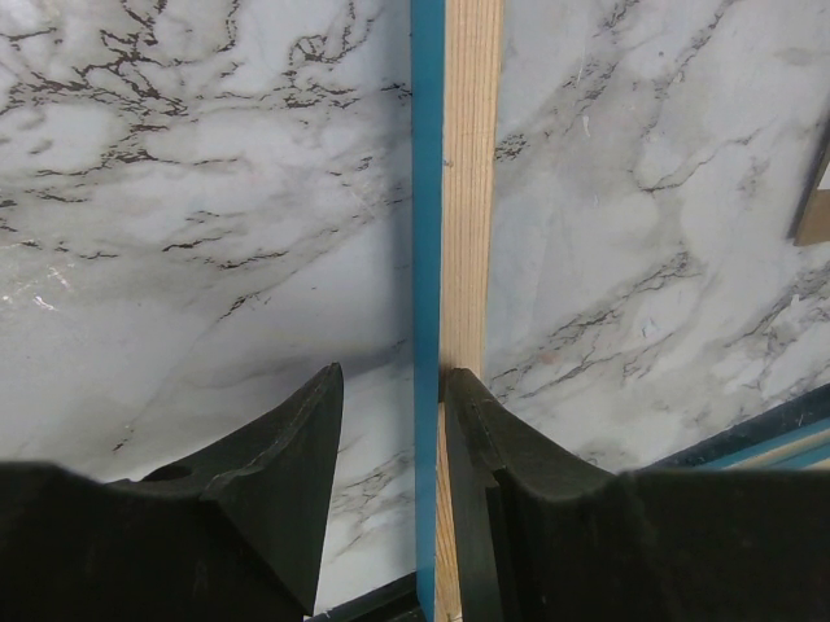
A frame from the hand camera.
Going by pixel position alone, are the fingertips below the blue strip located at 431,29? yes
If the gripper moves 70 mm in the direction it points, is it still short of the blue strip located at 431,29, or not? no
